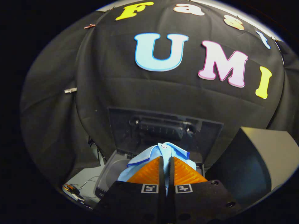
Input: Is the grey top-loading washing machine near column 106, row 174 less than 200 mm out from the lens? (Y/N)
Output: N
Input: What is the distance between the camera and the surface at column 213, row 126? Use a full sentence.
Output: In camera coordinates, the surface at column 213, row 126 has a depth of 25.7 cm.
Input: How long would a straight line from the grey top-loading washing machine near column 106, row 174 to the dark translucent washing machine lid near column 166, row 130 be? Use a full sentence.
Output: As the crow flies, the grey top-loading washing machine near column 106, row 174 to the dark translucent washing machine lid near column 166, row 130 is 29.5 cm.
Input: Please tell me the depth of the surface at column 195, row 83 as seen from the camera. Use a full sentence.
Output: The camera sees the surface at column 195, row 83 at a depth of 54.5 cm.
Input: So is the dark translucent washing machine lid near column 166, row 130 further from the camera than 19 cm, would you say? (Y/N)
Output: Y
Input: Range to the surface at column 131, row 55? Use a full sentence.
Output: From the viewpoint of this photo, the surface at column 131, row 55 is 53.9 cm away.
